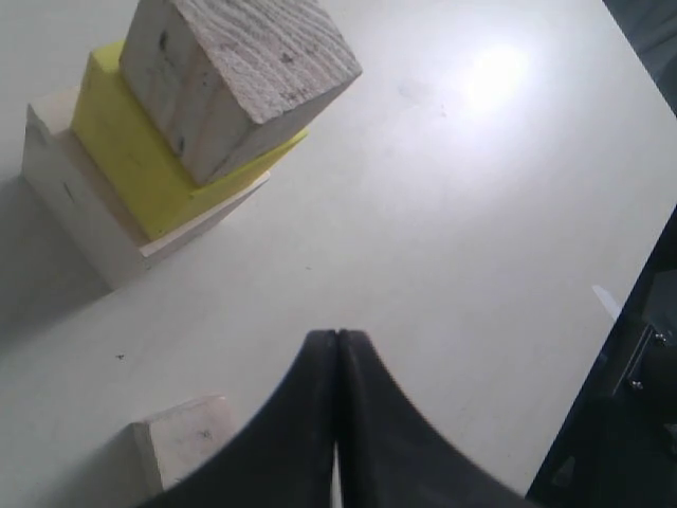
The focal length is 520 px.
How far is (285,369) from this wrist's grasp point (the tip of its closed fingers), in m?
0.220

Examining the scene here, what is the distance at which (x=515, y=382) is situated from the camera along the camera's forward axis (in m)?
0.432

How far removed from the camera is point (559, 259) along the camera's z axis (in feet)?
1.676

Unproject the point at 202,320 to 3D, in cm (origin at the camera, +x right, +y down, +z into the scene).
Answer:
(-8.0, 5.4, 31.1)

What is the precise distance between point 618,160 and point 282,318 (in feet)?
1.610

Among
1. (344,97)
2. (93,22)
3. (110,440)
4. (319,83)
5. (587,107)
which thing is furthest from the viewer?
(587,107)

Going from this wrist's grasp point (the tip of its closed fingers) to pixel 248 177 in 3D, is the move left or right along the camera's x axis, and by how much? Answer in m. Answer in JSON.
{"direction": "left", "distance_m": 0.039}

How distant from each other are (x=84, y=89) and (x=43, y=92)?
13.5cm

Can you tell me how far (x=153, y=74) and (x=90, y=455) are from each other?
200 mm

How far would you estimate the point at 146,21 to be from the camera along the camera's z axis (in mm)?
152

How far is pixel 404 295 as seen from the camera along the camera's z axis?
397 mm

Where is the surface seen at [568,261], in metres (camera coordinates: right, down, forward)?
(0.229, 0.031, 0.517)

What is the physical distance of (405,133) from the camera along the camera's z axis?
1.475ft

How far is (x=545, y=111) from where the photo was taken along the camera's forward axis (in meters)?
0.574

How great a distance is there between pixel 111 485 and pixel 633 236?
1.868ft

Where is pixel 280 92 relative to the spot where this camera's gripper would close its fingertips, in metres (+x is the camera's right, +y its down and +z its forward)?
(-0.018, -0.072, 0.031)

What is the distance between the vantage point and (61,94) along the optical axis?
0.748 ft

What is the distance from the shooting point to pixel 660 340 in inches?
20.40

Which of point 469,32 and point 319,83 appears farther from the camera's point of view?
point 469,32

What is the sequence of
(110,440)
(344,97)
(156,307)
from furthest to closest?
1. (344,97)
2. (156,307)
3. (110,440)

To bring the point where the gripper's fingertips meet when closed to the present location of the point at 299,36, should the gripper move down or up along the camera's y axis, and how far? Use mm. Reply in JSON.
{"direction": "up", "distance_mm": 91}

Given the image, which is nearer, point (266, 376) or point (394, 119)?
point (266, 376)

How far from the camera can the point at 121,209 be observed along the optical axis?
0.226m

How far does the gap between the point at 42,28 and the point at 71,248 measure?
0.136 meters

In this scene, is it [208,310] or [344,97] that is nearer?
[208,310]

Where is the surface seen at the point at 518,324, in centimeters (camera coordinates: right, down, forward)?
(15.8, 8.2, 45.4)

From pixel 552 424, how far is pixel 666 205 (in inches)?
14.70
